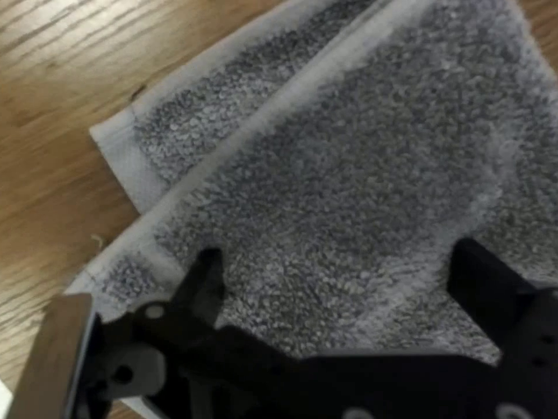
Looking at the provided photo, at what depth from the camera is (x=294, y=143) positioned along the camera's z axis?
14.6cm

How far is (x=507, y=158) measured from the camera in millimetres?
152

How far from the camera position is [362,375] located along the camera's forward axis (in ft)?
0.29

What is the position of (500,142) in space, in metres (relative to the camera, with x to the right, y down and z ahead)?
(0.076, -0.023, 0.150)

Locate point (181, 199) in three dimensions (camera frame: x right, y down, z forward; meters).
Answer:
(-0.034, -0.004, 0.148)

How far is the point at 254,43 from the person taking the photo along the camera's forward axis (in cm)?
13.9

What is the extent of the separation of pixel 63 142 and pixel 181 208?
0.150 ft

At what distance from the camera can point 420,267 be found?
0.523 ft

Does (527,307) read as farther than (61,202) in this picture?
No

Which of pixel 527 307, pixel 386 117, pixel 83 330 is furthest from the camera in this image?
pixel 386 117

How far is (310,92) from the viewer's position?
142mm

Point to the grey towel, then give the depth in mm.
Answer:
[356,175], 150 mm

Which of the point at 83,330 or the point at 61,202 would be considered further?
the point at 61,202

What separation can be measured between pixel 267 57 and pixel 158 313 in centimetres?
8.7

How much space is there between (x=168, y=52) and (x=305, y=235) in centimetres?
7.7

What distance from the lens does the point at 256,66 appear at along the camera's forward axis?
0.14 m

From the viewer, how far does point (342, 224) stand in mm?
154

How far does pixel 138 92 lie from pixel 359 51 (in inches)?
2.92
